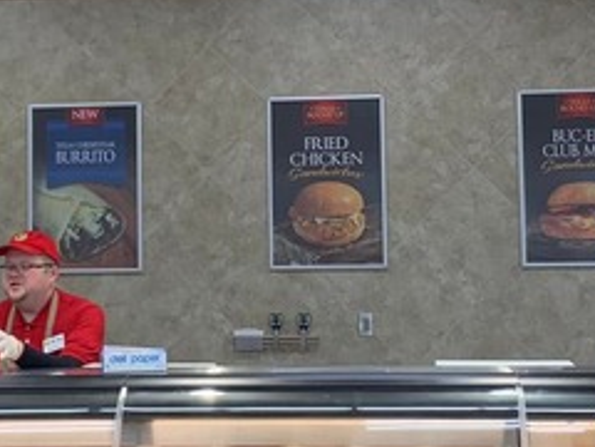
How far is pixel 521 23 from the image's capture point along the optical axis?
20.9ft

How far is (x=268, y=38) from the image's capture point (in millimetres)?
6450

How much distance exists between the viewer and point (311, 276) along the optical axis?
6413mm

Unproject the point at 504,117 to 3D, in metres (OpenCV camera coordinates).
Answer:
(0.96, -0.49, 6.37)

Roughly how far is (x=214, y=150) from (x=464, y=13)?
52.8 inches

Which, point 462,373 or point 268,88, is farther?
point 268,88

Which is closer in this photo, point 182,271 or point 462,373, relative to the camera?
point 462,373

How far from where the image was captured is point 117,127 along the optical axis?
255 inches

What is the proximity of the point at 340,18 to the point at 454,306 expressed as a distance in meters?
1.45

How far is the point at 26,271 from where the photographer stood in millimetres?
5136

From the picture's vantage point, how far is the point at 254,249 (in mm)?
6444

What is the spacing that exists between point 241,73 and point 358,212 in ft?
2.83

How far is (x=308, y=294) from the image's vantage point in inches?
252

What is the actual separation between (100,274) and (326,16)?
1.63 m

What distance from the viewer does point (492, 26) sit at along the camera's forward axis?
20.9 ft

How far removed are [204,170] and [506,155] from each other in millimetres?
1420

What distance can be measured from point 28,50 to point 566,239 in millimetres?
2706

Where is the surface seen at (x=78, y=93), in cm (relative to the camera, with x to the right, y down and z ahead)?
(-106, -63, 650)

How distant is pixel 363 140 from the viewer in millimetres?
6412

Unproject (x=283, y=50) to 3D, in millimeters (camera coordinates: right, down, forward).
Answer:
(-66, -819, 6443)
